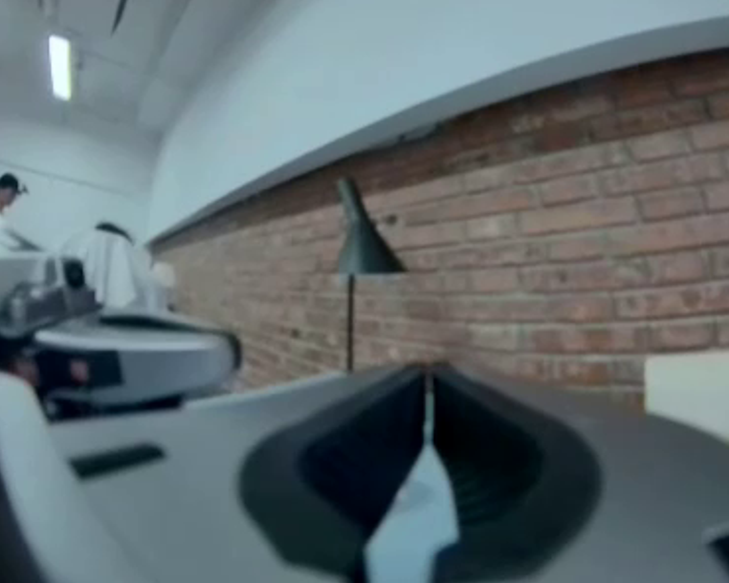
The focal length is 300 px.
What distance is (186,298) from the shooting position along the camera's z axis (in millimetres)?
2236

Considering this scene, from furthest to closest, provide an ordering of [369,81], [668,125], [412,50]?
[369,81]
[412,50]
[668,125]

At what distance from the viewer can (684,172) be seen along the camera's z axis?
302mm

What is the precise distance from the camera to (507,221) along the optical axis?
556 mm

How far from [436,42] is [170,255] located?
312.4cm

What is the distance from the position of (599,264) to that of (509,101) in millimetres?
416

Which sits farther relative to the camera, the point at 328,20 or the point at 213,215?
the point at 213,215

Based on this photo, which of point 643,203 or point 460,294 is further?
point 460,294

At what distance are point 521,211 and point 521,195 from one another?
0.034 m

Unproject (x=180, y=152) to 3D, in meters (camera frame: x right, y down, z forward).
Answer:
(-1.752, -1.165, 2.402)

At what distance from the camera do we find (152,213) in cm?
322.4

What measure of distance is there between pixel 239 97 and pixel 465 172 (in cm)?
144.8

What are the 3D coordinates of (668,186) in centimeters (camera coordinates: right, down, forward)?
(52.2, -15.2, 32.7)

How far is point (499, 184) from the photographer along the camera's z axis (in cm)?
56.1

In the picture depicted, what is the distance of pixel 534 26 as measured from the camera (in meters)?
0.348

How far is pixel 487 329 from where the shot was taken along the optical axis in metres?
0.600

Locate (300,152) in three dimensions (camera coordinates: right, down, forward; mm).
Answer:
(-214, -424, 869)

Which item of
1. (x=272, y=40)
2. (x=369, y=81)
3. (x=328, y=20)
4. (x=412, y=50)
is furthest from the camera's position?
(x=272, y=40)

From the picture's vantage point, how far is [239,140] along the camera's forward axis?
4.194 ft

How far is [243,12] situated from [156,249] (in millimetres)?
2946

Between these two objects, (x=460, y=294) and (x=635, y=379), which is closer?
(x=635, y=379)

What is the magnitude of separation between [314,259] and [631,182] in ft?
3.041

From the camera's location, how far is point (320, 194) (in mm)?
1016
